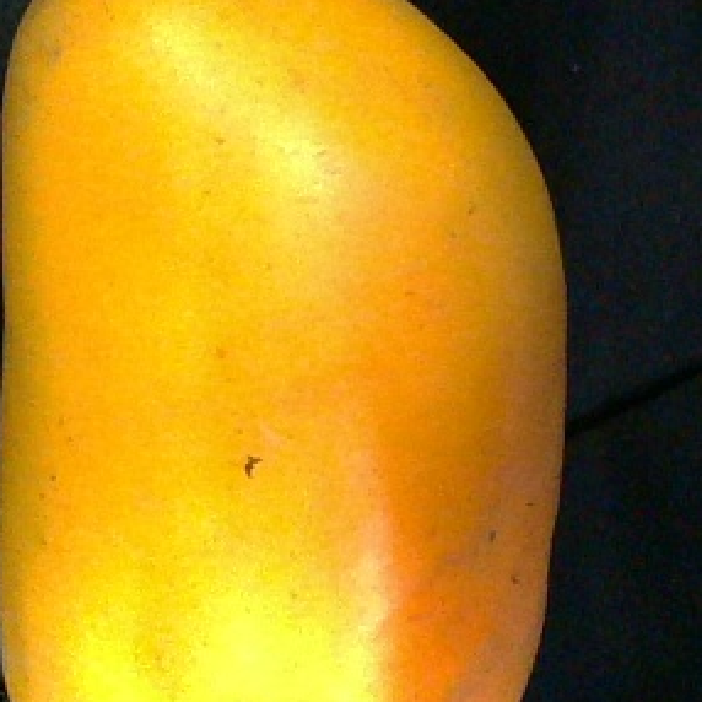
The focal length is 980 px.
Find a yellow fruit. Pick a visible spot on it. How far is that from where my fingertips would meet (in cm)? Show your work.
Where the fingertips would meet: pixel (387, 530), depth ≈ 10.0 cm
Yellow fruit: pixel (285, 288), depth ≈ 7.8 cm
Ahead = object depth - fingertip depth = 7.8 - 10.0 = -2.2 cm
Right of the fingertips ≈ -1.0 cm
Down from the fingertips ≈ -2.4 cm
Distance = sqrt(ahead^2 + right^2 + down^2) = sqrt((-2.2)^2 + (-1.0)^2 + (-2.4)^2) = 3.4 cm
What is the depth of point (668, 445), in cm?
18.5
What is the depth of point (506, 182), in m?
0.087
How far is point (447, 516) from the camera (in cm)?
8.5
